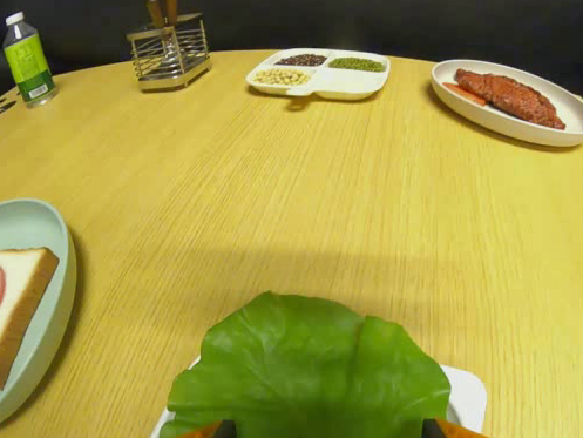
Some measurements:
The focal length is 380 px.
Q1. Could you check if the round wooden table at <514, 273> is closer to the camera than 0.14 m? Return a boolean.
A1. False

Q2. Point <402, 256> — depth? No need to be exact.
A2. 0.23 m

Q3. Does the gap between the lens and the big green lettuce leaf at <314, 402> exceed 0.088 m? Return a boolean.
A3. True

Q4. Range to the white tray at <470, 396>? No need to be exact.
A4. 0.15 m

Q5. Looking at this photo, would you say point <569, 40> is nearer to the camera than point <452, 329>? Return a boolean.
A5. False

Q6. Report the depth value at point <248, 22>. No need to be exact.
A6. 0.59 m

Q7. Is point <78, 436> farther from the camera than point <417, 36>, or is it the other way around?
A7. Point <417, 36>

